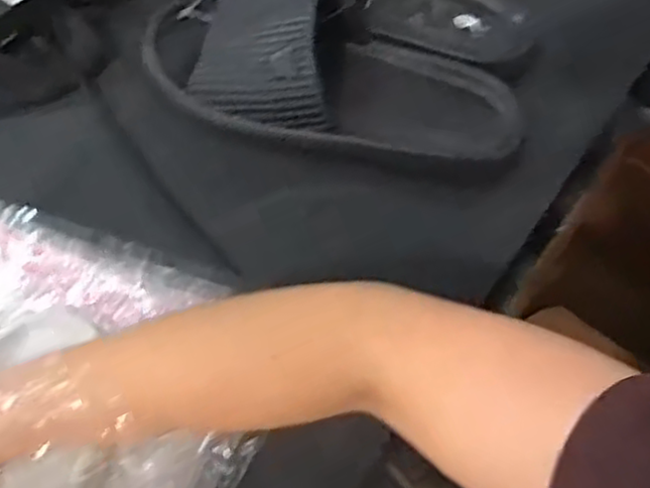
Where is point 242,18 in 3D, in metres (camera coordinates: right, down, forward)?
(-0.060, -0.164, 0.512)

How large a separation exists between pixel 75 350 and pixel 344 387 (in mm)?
128

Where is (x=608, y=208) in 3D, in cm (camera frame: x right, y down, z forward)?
(50.5, -6.5, 126.5)

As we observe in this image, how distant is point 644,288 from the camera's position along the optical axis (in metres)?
1.31

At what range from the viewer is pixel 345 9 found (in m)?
0.51

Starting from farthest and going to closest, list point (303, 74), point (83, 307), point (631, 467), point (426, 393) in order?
point (303, 74) → point (83, 307) → point (426, 393) → point (631, 467)

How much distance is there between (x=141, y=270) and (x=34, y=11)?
0.768 ft

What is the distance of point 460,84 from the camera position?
0.52m

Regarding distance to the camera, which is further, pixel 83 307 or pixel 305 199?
pixel 305 199

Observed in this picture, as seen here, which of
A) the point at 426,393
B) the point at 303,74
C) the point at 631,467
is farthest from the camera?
the point at 303,74

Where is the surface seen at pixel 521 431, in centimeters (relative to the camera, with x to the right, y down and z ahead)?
(8.1, 7.7, 29.6)

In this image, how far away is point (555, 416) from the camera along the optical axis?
0.954 ft

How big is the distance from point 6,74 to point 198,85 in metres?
0.14

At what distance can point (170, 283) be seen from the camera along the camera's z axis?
0.43 m

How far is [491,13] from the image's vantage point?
1.852 ft

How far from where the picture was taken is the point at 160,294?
1.393 feet

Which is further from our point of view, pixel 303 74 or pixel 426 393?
pixel 303 74

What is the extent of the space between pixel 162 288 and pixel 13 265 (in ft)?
0.31

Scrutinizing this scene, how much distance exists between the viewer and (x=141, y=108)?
521 mm

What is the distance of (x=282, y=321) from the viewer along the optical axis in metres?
0.32

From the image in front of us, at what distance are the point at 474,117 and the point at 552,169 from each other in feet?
0.23

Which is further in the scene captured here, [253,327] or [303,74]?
[303,74]
